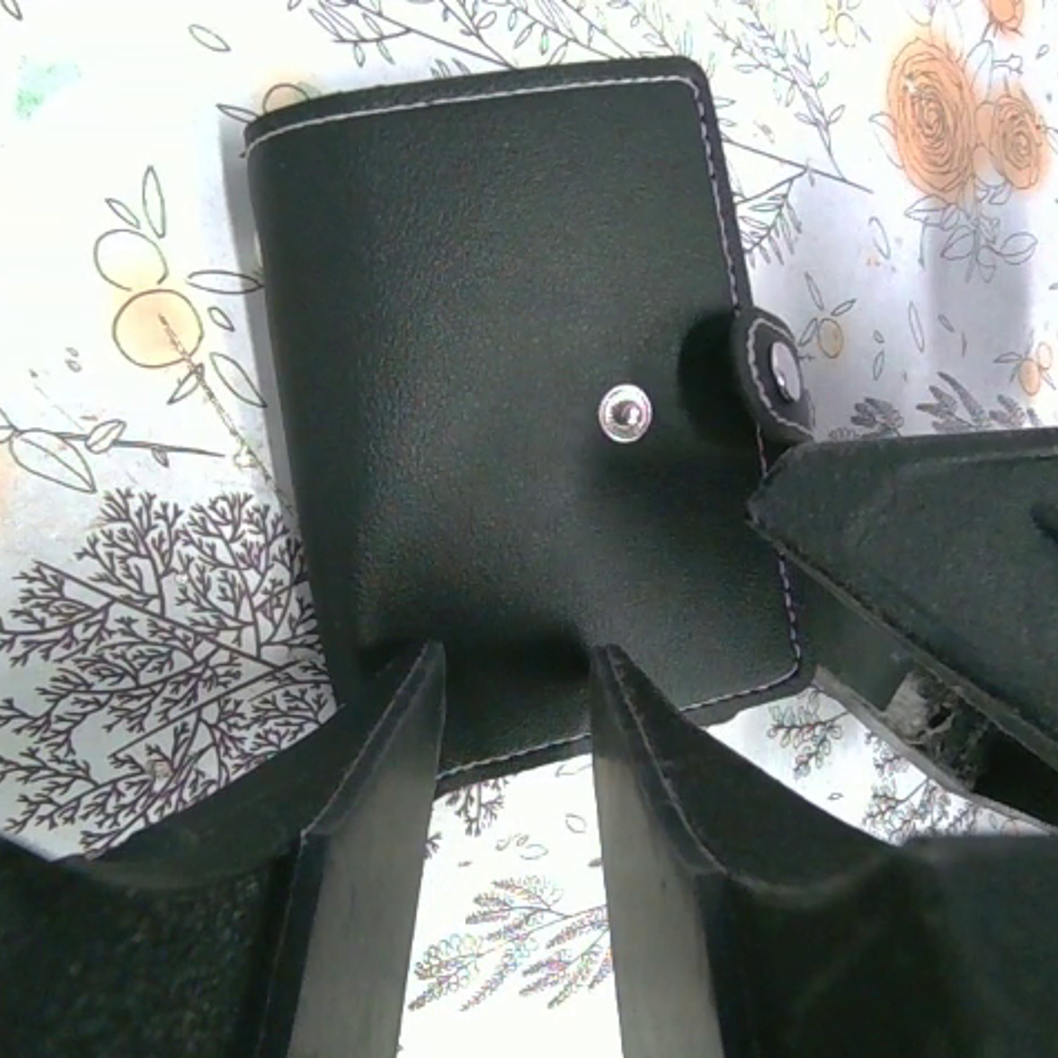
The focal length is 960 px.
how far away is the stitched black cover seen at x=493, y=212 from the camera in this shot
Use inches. 5.7
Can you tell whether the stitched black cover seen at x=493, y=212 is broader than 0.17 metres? no
